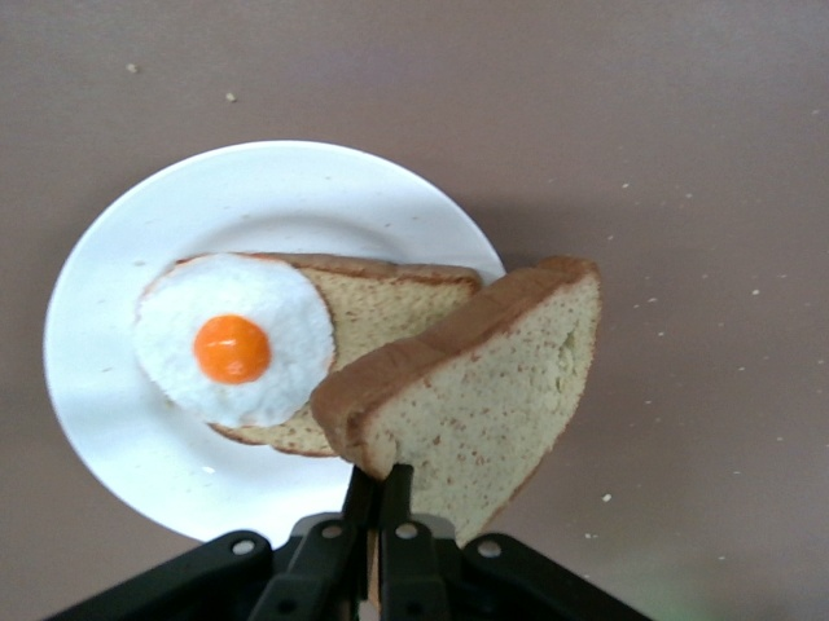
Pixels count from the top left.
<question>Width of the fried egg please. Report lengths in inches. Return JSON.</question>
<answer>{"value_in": 3.6}</answer>
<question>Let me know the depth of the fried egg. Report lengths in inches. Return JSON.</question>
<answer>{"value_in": 9.0}</answer>
